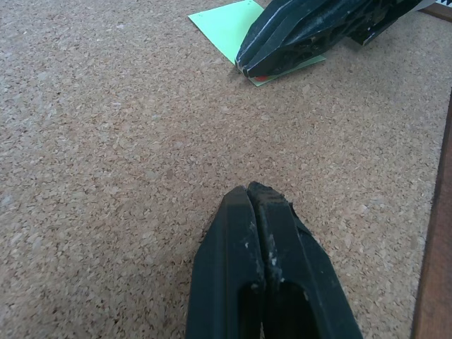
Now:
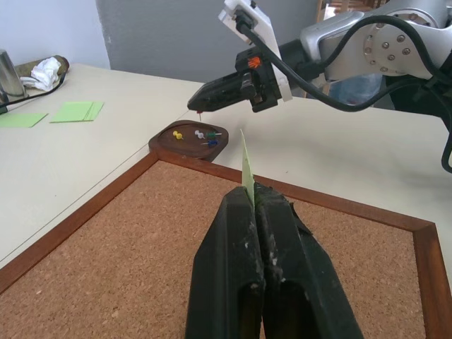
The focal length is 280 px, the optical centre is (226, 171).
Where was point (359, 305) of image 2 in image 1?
[386, 65]
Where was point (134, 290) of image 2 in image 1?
[142, 14]
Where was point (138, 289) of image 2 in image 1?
[147, 14]
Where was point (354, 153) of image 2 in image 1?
out of view
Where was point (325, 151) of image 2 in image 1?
out of view
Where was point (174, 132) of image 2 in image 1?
out of view
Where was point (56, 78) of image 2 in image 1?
out of view
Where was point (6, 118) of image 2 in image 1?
out of view
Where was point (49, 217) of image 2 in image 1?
out of view
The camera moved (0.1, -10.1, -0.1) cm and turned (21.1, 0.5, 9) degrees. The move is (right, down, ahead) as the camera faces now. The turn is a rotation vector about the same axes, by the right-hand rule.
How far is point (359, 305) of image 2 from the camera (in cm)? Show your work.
Match in image 1: (386, 65)
Lens distortion: small
With the camera's turn undone = (386, 65) rotated by (-21.1, -0.5, -9) degrees = (361, 151)
Disparity in y = 151 - 305 = -154 px
Pixels from centre = 151 - 171 = -20 px
Depth = (focal length * move down - pixels from centre * move ahead) / disparity = (280 * (-10.1) - (-20) * (-0.1)) / (-154) = (-2828 - 2) / (-154) = -2830 / (-154) = 18.4 cm
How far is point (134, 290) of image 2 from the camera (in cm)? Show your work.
Match in image 1: (142, 14)
Lens distortion: small
With the camera's turn undone = (142, 14) rotated by (-21.1, -0.5, -9) degrees = (135, 143)
Disparity in y = 143 - 290 = -147 px
Pixels from centre = 143 - 171 = -28 px
Depth = (focal length * move down - pixels from centre * move ahead) / disparity = (280 * (-10.1) - (-28) * (-0.1)) / (-147) = (-2828 - 2.8) / (-147) = -2830.8 / (-147) = 19.3 cm
